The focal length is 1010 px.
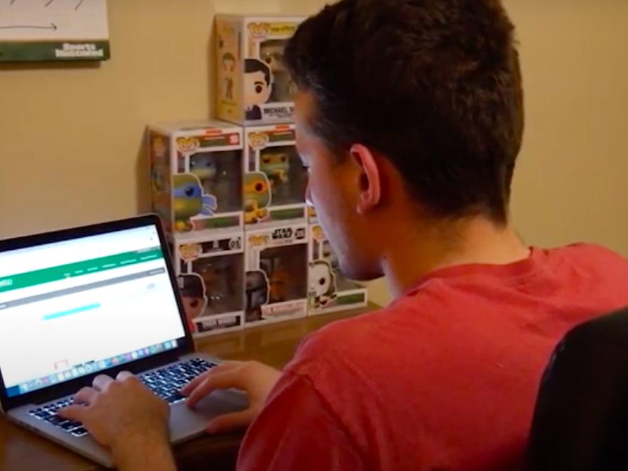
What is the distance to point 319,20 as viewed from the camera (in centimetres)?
106

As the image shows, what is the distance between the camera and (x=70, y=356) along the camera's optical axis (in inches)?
56.8

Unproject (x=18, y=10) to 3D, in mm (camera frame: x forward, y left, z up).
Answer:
(1527, 449, 342)

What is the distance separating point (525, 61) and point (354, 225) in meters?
1.13

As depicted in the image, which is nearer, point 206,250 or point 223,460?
point 223,460

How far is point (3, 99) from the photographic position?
5.14ft

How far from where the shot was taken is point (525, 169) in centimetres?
216

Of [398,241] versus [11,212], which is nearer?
[398,241]

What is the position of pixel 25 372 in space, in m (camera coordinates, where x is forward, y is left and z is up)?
(1.40, 0.40, -0.19)

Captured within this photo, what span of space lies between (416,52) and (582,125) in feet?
4.29

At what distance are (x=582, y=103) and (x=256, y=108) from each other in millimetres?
856

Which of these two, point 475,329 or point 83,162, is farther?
point 83,162

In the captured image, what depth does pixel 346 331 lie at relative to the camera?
929 mm

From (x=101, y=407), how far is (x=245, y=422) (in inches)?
7.5

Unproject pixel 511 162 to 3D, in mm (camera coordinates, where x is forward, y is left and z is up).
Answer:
(1067, -208, 77)

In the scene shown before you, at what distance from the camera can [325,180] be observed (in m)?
1.09

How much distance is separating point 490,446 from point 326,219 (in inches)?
12.9

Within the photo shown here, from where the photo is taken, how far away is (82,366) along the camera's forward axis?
4.76 ft

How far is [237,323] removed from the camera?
67.6 inches

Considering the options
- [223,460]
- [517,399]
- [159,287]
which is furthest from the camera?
[159,287]

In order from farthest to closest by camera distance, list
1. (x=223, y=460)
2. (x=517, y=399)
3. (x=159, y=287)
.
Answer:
1. (x=159, y=287)
2. (x=223, y=460)
3. (x=517, y=399)

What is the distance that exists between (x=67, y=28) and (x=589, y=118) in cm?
118

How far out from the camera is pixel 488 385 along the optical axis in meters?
0.93
